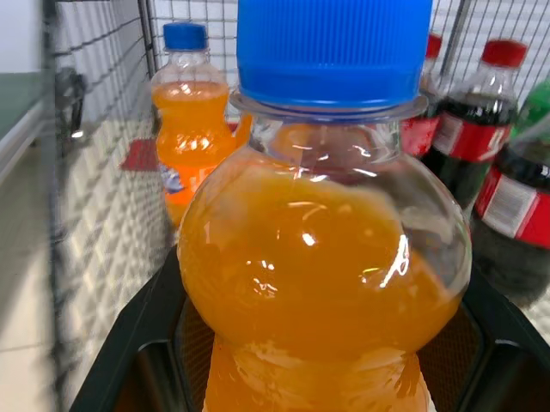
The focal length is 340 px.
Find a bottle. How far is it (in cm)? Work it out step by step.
Location: (479, 109)
Edge pixels: (440, 106), (508, 132)
Size in pixels = sqrt((508 - 440)^2 + (132 - 106)^2) = 73 px
Physical size: about 6.1 cm
Distance = focal length * physical size / size in pixels = 340 * 6.1 / 73 = 28.4 cm
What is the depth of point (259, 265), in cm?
6.0
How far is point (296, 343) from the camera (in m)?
0.060
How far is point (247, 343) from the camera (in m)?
0.063
